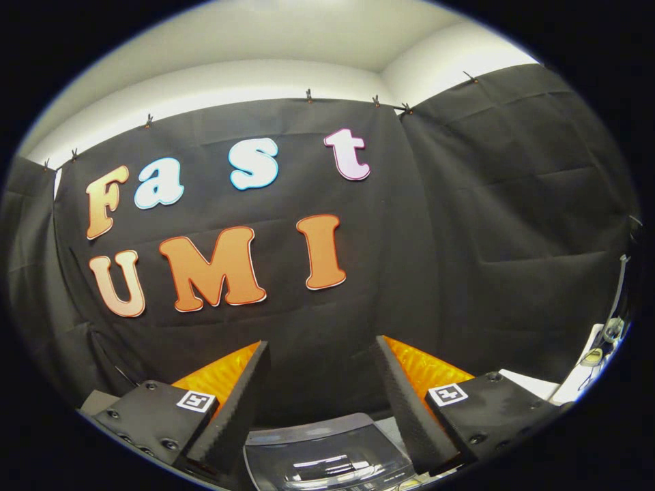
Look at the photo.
Q: What depth does the camera see the surface at (x=497, y=174) at, in cm? Leave out the unit.
A: 69.6
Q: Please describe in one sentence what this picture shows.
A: A fisheye view shows the two fingers of a gripper in front of black cloth hung with clips, on which large decorative letters spell "Fast UMI".
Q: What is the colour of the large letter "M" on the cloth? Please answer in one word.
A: Orange
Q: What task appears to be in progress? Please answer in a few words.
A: No clear task; the gripper is open and empty.
